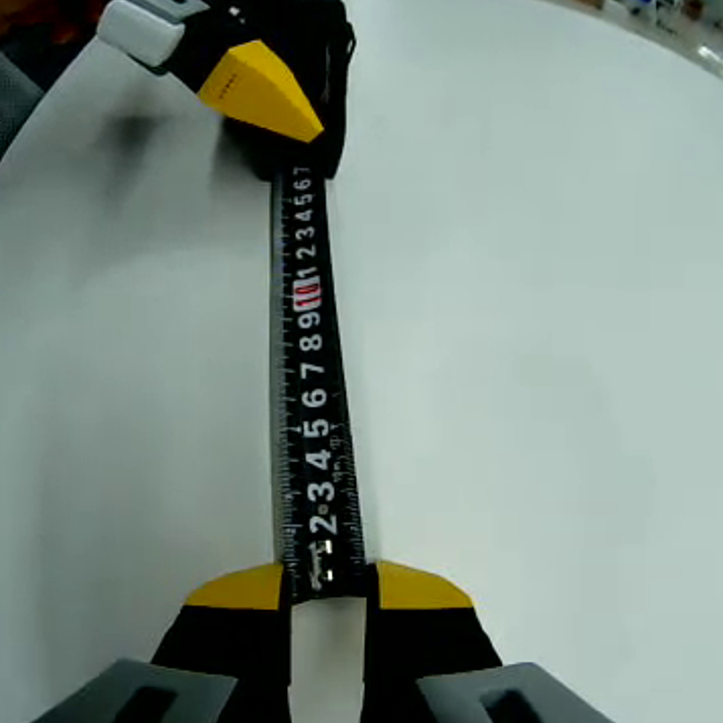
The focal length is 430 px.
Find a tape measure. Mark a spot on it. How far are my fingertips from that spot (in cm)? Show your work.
Where the fingertips would meet: pixel (343, 547), depth ≈ 12.5 cm
Tape measure: pixel (318, 513), depth ≈ 11.3 cm
Ahead = object depth - fingertip depth = 11.3 - 12.5 = -1.2 cm
Right of the fingertips ≈ -0.7 cm
Down from the fingertips ≈ -1.7 cm
Distance = √(ahead² + right² + down²) = √((-1.2)² + (-0.7)² + (-1.7)²) = 2.2 cm
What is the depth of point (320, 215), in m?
0.17
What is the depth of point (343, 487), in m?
0.12
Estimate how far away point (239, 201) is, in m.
0.18
